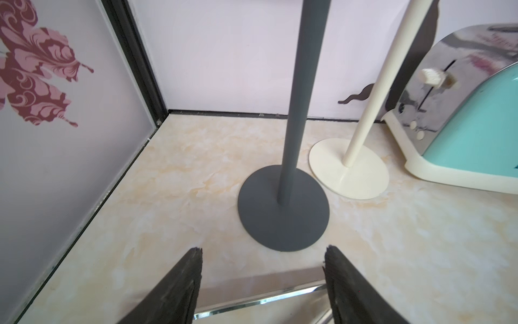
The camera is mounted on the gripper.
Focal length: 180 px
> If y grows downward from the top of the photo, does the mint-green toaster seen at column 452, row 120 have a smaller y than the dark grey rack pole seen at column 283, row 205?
yes
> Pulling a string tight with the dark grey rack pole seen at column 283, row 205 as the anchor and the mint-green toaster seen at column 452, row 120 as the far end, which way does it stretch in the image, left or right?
right
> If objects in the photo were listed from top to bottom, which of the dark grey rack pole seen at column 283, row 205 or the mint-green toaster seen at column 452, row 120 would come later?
the dark grey rack pole
